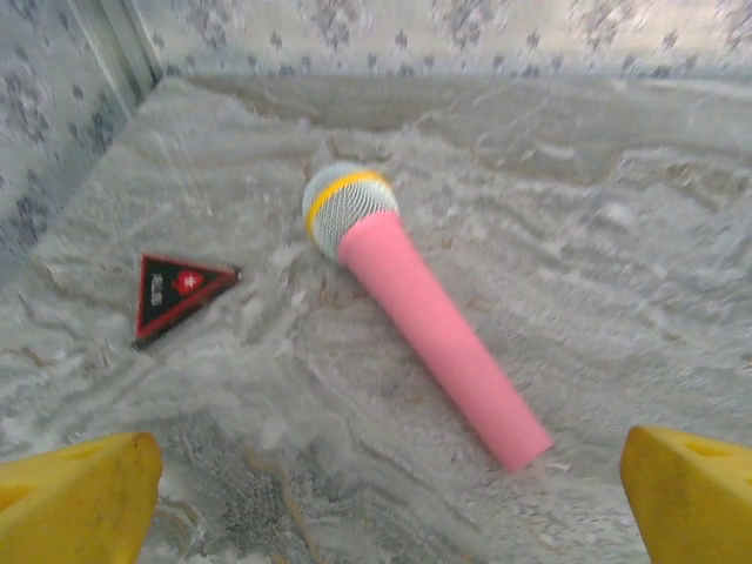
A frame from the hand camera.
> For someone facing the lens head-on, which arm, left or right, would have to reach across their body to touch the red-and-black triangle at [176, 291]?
Left
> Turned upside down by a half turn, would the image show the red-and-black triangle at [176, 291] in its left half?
No
